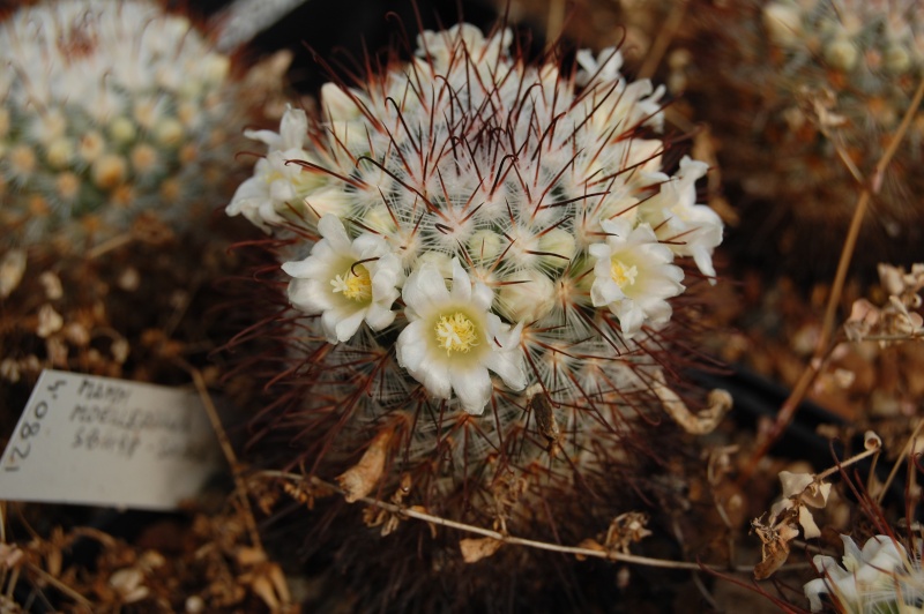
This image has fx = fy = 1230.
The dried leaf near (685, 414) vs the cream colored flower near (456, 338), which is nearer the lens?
The cream colored flower.
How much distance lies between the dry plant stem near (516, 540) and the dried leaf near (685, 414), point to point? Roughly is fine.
3 cm.
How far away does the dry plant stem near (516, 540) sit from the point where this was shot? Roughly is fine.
16 cm.
